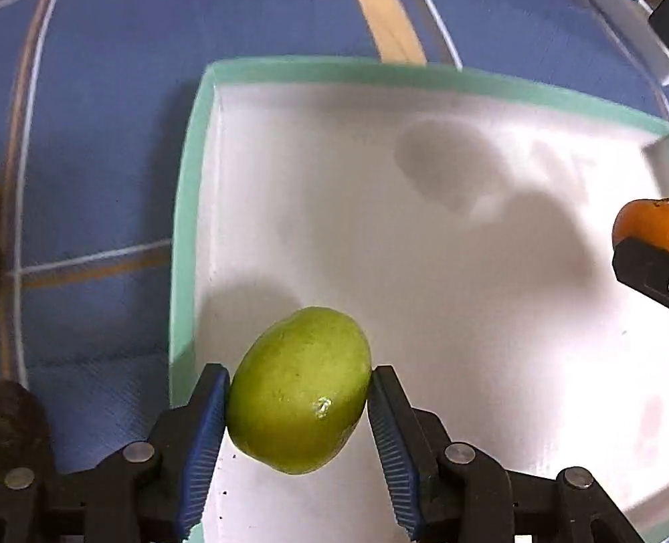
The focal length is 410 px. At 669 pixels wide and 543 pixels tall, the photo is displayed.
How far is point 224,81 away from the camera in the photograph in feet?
0.50

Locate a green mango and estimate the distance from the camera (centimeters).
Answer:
(299, 390), 9.7 centimeters

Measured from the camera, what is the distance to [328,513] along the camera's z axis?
0.13 meters

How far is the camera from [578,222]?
184mm

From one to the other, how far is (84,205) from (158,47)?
0.315ft

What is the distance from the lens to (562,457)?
5.94 inches

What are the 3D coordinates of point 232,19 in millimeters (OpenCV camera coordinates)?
(-53, -139, 189)

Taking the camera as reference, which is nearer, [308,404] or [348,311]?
[308,404]

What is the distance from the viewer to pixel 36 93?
0.537 ft

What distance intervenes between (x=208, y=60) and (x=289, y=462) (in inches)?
7.22

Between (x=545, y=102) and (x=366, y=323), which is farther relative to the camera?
(x=545, y=102)

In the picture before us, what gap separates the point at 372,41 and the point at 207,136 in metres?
0.11

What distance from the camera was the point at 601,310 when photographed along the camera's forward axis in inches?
6.81

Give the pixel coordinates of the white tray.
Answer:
(187, 223)

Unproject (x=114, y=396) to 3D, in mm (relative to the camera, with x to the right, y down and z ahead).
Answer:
(-83, 49, 136)

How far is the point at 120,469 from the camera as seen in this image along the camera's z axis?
0.06 metres

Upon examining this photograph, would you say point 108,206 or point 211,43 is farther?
point 211,43

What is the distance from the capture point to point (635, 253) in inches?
5.01

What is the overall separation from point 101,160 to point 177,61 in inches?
2.58
